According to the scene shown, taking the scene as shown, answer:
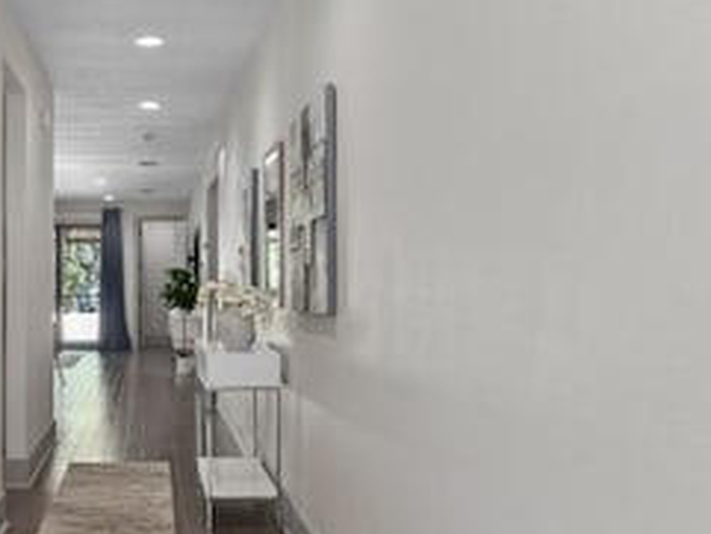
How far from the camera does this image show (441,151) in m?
2.52

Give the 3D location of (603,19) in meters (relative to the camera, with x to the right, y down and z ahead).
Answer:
(0.36, -0.38, 1.64)

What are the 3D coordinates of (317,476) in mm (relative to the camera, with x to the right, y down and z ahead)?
(-173, 868, 4220)

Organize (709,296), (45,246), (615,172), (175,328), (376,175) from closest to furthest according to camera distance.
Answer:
(709,296)
(615,172)
(376,175)
(45,246)
(175,328)

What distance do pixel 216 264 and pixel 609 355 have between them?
875 centimetres

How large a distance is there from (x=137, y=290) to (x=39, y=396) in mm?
10585

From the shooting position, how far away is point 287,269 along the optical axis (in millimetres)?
4875

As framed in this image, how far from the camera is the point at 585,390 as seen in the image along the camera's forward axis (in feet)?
5.57

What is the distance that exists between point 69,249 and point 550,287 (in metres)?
15.9

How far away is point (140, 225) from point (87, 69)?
10.4 metres

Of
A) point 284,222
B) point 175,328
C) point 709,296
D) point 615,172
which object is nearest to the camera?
point 709,296

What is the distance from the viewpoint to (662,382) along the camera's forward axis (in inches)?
57.5

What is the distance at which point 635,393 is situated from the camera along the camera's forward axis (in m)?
1.54

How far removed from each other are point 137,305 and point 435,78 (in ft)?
48.2

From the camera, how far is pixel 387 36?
3.05 metres

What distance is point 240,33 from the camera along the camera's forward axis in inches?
231

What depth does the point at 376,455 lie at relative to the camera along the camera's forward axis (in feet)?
10.4

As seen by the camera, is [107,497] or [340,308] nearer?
[340,308]

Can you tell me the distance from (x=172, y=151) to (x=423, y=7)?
27.4 feet

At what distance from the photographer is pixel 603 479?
163 cm

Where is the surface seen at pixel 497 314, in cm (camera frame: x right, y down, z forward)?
(27, 10, 212)
